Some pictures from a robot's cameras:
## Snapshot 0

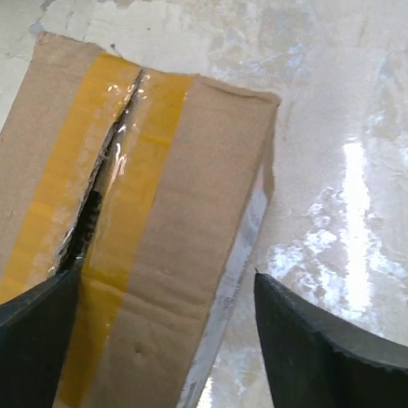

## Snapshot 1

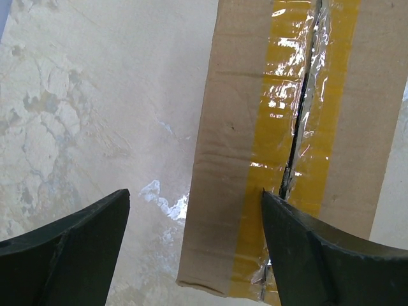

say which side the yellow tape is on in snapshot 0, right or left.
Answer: left
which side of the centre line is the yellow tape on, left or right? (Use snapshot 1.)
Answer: right
